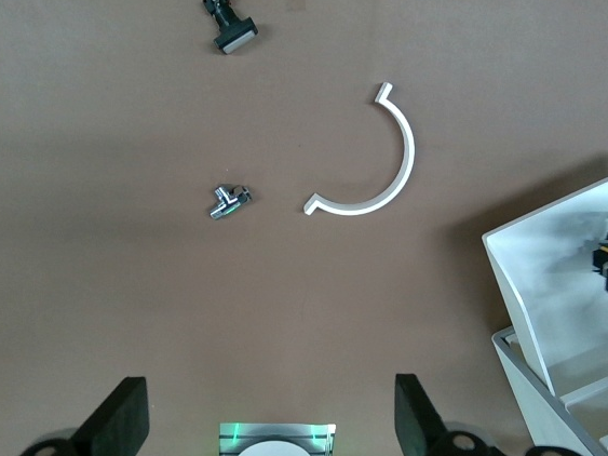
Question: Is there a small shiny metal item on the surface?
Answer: Yes, a small shiny metal piece lies left of the middle.

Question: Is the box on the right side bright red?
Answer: No, it's white.

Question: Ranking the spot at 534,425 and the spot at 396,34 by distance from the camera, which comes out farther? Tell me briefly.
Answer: That's the spot at 534,425.

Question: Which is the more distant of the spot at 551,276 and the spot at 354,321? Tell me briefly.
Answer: Farther: the spot at 354,321

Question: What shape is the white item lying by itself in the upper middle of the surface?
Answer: It is a curved arc, like a letter C.

